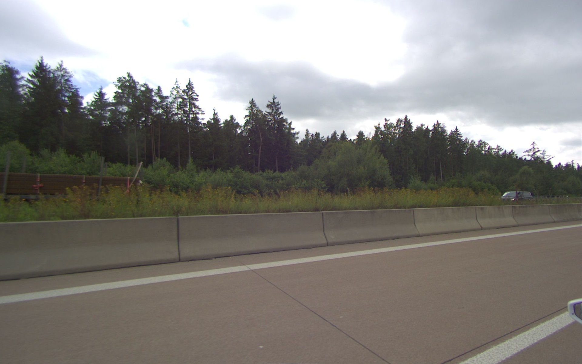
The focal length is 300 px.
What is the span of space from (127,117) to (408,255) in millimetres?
70867

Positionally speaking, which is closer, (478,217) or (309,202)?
(309,202)

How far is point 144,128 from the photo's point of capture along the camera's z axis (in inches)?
2569

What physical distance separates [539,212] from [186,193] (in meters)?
15.7

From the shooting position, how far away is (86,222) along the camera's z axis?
16.8 feet

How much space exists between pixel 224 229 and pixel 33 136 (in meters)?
71.6

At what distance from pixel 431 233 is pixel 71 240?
30.0ft

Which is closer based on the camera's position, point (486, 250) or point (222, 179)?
point (486, 250)

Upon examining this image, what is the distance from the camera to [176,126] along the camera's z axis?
74184mm

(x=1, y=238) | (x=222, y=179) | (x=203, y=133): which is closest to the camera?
(x=1, y=238)

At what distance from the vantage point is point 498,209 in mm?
12164

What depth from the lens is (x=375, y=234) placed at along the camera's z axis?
27.5 feet

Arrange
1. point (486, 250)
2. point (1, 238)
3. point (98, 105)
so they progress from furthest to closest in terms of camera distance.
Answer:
point (98, 105), point (486, 250), point (1, 238)

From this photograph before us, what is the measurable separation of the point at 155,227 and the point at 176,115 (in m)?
75.4

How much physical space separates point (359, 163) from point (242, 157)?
32.6m

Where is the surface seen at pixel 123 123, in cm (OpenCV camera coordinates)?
(-3652, -1263, 6407)

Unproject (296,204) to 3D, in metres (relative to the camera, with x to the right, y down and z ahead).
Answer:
(0.09, 0.51, 7.63)

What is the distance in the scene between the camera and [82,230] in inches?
201

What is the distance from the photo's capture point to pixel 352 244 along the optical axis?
7357 mm

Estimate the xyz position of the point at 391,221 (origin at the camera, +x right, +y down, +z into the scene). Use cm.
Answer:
(292, 106, 891)

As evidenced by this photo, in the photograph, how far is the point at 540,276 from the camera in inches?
203

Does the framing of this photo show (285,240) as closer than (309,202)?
Yes

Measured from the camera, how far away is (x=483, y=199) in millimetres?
11915
